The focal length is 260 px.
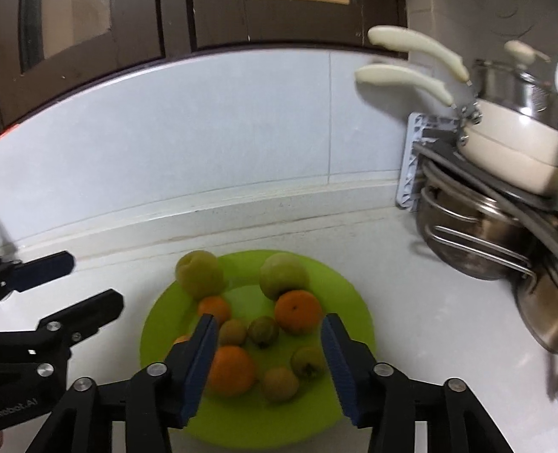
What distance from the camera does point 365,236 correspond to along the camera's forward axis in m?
0.365

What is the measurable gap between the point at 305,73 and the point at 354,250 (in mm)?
245

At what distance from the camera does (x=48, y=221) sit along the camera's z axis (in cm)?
31.1

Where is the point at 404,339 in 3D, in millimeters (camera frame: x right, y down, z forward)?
(127, 111, 225)

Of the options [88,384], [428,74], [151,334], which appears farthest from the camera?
[428,74]

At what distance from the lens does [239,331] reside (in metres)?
0.219

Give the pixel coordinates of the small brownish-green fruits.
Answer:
[263, 331]

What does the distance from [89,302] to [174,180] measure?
0.868ft

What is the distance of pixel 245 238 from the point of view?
14.81 inches

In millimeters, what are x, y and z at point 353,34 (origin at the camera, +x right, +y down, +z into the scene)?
(123, -316, 330)

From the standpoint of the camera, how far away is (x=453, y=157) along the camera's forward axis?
0.919 ft

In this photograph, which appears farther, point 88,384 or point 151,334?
point 151,334

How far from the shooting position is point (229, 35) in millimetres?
301

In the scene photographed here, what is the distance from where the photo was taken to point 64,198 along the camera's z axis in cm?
30.3

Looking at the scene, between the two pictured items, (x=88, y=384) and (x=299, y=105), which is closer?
(x=88, y=384)

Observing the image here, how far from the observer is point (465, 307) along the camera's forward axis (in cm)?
24.5

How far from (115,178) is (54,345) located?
303 millimetres

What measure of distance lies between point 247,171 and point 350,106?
17.5 centimetres

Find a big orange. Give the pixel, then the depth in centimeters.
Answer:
(298,311), 22.0 centimeters

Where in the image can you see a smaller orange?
(215, 308)

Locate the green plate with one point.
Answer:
(355, 296)
